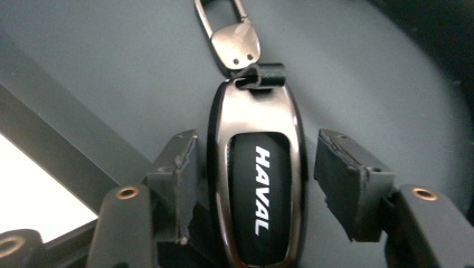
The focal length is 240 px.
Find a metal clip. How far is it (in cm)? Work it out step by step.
Location: (234, 39)
Opposite edges: (209, 38), (248, 20)
Apparent span = √((248 − 209)² + (38 − 20)²) = 43 px
True span ≈ 2.1 cm
Depth = focal length × true span ÷ apparent span = 240 × 2.1 ÷ 43 = 11.7 cm
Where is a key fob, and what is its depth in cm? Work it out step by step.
Location: (257, 171)
Opposite edges: (208, 173), (306, 173)
Apparent span = 306 − 208 = 98 px
True span ≈ 3.5 cm
Depth = focal length × true span ÷ apparent span = 240 × 3.5 ÷ 98 = 8.6 cm
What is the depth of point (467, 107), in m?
0.121
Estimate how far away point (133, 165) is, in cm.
11.2
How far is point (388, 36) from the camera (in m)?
0.121
